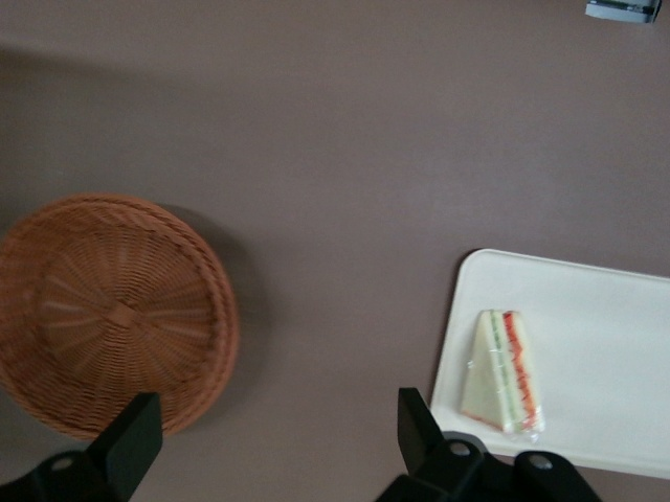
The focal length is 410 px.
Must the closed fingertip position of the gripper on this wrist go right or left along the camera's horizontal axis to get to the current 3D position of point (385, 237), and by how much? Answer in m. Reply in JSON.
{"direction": "right", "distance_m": 0.071}

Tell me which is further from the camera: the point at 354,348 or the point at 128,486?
the point at 354,348

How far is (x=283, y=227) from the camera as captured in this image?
50.0cm

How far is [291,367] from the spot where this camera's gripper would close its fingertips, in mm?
370

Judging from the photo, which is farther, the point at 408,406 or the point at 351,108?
the point at 351,108

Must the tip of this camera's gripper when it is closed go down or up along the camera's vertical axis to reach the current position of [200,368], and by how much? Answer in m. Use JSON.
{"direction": "down", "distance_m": 0.086}

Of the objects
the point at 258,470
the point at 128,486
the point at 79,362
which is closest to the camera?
the point at 128,486

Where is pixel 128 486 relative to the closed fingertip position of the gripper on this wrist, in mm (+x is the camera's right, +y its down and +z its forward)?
(-50, 15, -45)

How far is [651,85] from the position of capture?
0.490 meters

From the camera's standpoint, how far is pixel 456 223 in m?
0.504

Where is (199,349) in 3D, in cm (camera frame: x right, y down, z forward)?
(-17.0, 11.4, 49.6)

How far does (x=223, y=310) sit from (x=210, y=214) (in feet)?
0.387

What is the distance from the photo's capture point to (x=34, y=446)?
519 mm

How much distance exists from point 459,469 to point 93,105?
54.8cm

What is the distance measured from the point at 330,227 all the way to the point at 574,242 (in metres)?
0.308

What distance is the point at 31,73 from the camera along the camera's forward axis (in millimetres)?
472

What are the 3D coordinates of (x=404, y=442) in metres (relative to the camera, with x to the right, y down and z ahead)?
(0.023, 0.064, 0.138)

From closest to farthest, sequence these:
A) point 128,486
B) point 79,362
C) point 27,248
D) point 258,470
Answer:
point 128,486, point 27,248, point 79,362, point 258,470

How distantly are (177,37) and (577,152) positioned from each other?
500 millimetres

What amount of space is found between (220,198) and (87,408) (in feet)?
0.978

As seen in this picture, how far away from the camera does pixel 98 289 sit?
1.598 feet

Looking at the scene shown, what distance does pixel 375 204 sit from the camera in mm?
499

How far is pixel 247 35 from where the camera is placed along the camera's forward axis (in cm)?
47.3

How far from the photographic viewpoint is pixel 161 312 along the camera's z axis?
0.492 metres

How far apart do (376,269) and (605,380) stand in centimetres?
33.7

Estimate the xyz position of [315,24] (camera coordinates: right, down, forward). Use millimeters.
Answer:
(-26, -273, 474)

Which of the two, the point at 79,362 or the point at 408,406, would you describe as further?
the point at 79,362
